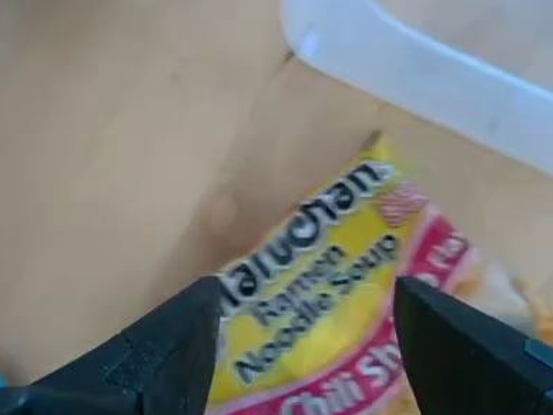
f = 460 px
<question>the camera and the spot at column 332, row 224 less than 21 cm apart? Write 1 for yes and 0 for no.</question>
<answer>1</answer>
<question>Of the spot at column 352, row 72 and the spot at column 275, row 278, which is a longer way from the camera?</question>
<answer>The spot at column 352, row 72</answer>
<question>What's the distance from my viewpoint to the spot at column 312, row 134 (cm)? Roughly is fine.</question>
<answer>19 cm</answer>
<question>How far does the camera sit from the spot at column 446, row 149 (cm)? Roughly is fine.</question>
<answer>20 cm</answer>
<question>Depth reading at the spot at column 481, row 342 (cm)? Roughly is fine.</question>
<answer>7 cm</answer>
<question>So how far is the spot at column 446, row 149 from the spot at column 275, row 278 (cm)? Roughly is fine.</question>
<answer>9 cm</answer>
